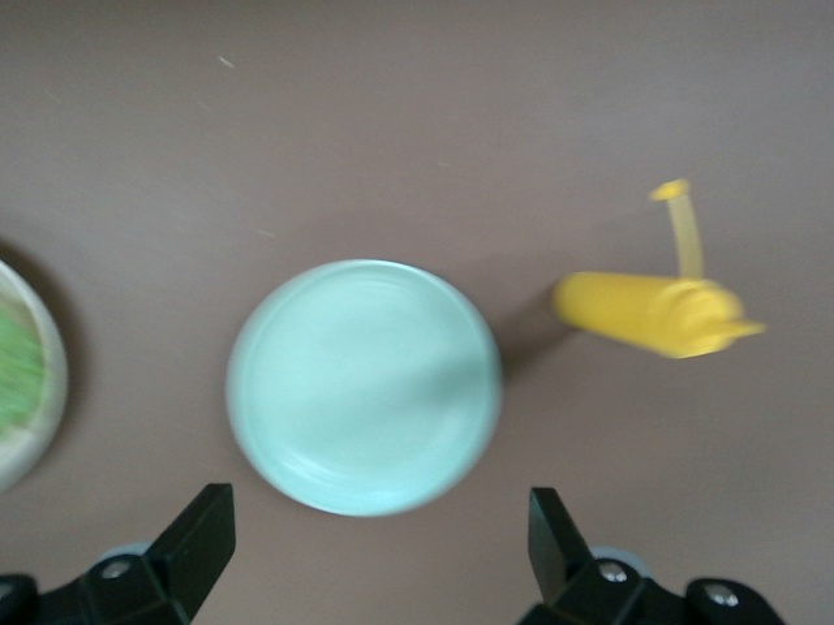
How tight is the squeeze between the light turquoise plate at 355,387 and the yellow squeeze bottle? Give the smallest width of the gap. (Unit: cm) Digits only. 5.6
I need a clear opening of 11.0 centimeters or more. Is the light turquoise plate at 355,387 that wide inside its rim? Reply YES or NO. YES
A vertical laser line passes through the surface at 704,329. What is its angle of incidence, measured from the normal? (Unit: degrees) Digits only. 14
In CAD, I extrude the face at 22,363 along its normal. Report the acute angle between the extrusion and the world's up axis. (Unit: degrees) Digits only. 22
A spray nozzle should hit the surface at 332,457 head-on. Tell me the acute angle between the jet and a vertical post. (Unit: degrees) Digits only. 7
